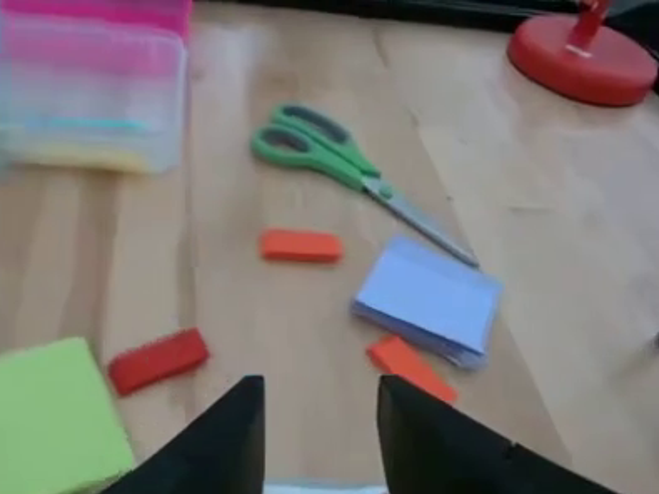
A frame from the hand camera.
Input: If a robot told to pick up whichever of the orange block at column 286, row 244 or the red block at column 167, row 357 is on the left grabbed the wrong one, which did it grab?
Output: The orange block
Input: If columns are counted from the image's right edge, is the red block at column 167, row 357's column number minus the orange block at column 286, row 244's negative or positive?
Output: Positive
